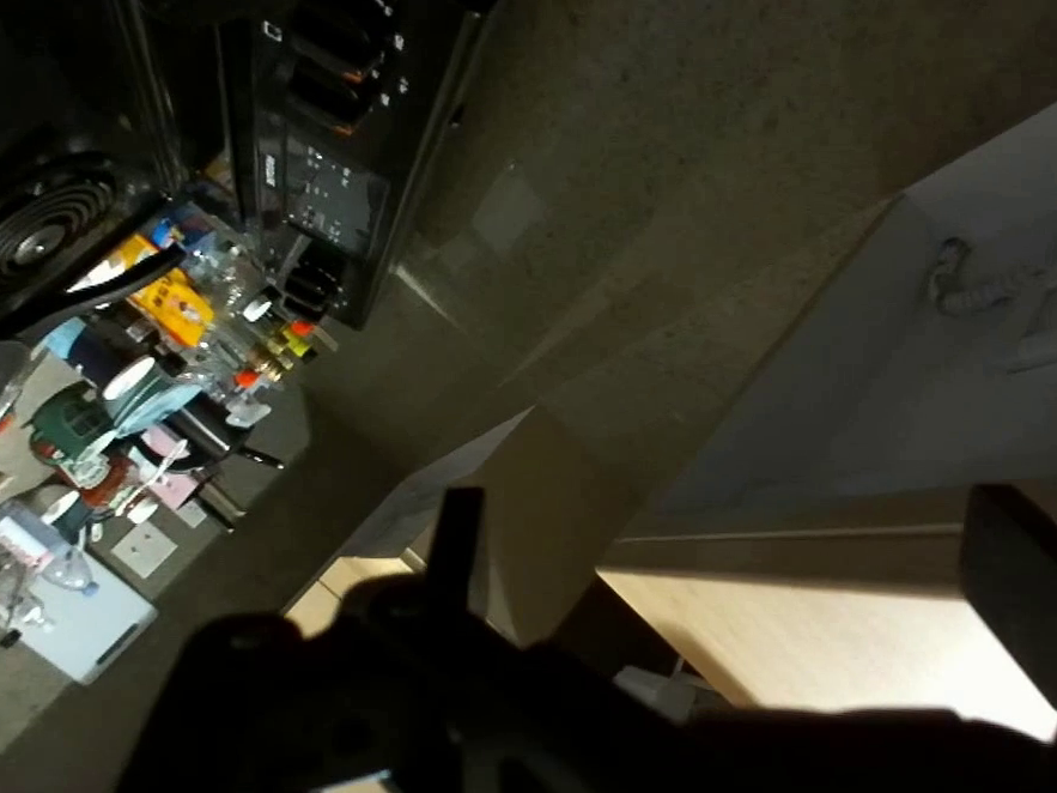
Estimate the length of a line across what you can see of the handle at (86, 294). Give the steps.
True size ≈ 20.1 cm
Opposite edges: (15, 331), (179, 248)
Size in pixels = √((179 − 15)² + (331 − 248)²) = 184 px
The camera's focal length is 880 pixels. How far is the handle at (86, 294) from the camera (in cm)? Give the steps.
Depth = focal length × true size ÷ size in pixels = 880 × 20.1 ÷ 184 = 96.1 cm
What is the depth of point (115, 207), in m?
1.067
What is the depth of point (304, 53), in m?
0.545
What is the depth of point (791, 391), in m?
0.479
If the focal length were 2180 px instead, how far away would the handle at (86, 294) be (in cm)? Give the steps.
Depth = focal length × true size ÷ size in pixels = 2180 × 20.1 ÷ 184 = 238.1 cm
